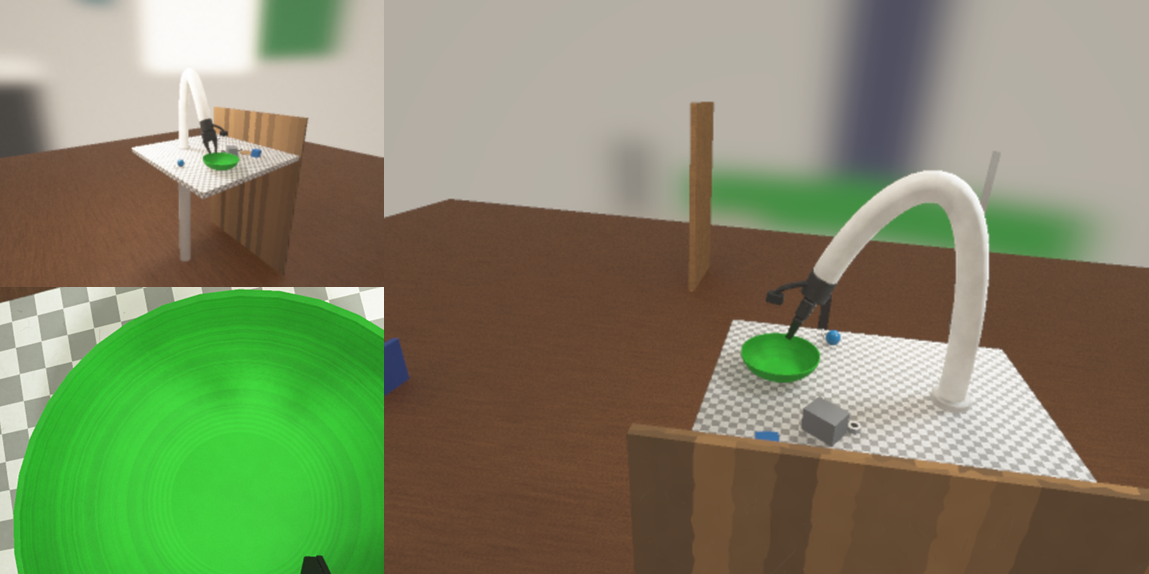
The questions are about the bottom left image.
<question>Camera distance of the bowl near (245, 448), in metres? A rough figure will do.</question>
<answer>0.17 metres</answer>
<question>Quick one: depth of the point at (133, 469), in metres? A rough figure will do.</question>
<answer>0.18 metres</answer>
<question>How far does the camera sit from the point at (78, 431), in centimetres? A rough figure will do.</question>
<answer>16 centimetres</answer>
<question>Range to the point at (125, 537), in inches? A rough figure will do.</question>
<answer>7 inches</answer>
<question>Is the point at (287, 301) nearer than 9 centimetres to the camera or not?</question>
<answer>No</answer>
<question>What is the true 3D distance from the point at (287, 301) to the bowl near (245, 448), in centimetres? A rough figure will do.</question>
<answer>8 centimetres</answer>
